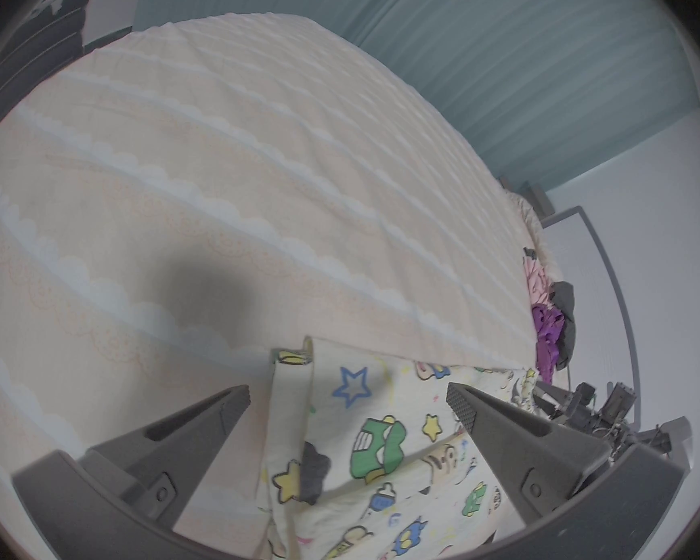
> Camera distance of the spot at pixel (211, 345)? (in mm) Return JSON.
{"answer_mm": 92}
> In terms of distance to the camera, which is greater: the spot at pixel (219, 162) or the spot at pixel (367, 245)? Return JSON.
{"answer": "spot at pixel (367, 245)"}
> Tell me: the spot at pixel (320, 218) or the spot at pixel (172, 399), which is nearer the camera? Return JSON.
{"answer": "spot at pixel (172, 399)"}
